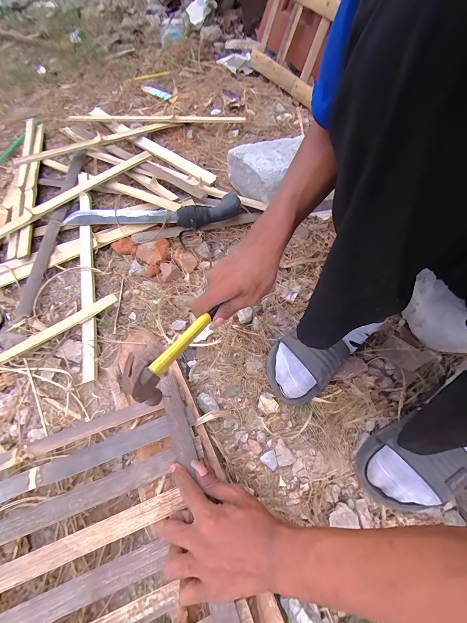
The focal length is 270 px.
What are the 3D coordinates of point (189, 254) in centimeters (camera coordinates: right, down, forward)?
(-9.5, -12.2, 58.9)

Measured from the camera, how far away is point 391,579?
0.195 m

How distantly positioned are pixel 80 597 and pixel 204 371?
30.2 centimetres

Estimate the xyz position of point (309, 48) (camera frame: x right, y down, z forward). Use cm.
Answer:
(26.1, -90.0, 93.7)

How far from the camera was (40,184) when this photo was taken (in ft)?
2.307

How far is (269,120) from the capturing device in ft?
2.959

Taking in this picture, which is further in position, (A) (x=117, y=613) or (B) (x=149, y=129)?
(B) (x=149, y=129)

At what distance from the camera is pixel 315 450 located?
1.373 feet

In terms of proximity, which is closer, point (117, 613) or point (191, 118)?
point (117, 613)

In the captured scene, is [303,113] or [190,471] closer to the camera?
[190,471]

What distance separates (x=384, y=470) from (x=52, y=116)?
1.229 meters

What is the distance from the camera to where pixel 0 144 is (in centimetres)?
81.6

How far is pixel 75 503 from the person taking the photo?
34.6 centimetres

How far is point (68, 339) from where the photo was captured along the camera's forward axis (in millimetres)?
499

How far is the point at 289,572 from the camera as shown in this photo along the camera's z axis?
0.831 feet

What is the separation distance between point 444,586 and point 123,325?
0.512m

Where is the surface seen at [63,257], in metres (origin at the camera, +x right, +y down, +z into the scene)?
(-0.372, -0.119, 0.601)

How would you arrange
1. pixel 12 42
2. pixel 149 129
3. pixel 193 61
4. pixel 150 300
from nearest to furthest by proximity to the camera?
pixel 150 300
pixel 149 129
pixel 12 42
pixel 193 61

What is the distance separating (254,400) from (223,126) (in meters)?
0.854

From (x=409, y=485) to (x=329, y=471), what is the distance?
10.1 cm

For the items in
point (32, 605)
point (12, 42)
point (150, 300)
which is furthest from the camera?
point (12, 42)

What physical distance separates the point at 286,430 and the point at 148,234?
48.1 cm

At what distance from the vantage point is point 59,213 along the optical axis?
0.653m
